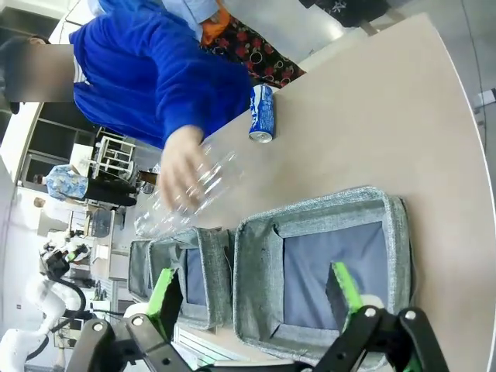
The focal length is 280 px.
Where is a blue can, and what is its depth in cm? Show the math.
Pixel: (262, 98)
Edge pixels: (251, 113), (274, 114)
Apparent span = sqrt((274 - 251)^2 + (114 - 113)^2) = 23 px
Actual span: about 4.9 cm
Distance from the camera = focal length * actual span / apparent span = 280 * 4.9 / 23 = 59.7 cm
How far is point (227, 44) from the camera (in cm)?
112.2
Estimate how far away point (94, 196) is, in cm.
407.0
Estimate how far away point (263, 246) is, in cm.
52.5
